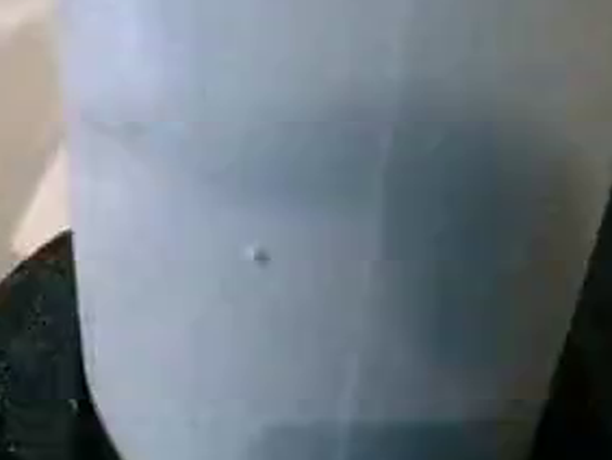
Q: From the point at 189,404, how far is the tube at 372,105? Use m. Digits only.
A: 0.027
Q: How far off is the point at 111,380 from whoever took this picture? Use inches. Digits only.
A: 2.7
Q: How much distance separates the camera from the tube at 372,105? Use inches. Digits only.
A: 2.1
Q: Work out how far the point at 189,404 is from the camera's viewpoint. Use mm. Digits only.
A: 65
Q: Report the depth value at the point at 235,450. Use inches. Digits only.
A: 2.6
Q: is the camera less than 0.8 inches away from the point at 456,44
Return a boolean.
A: False
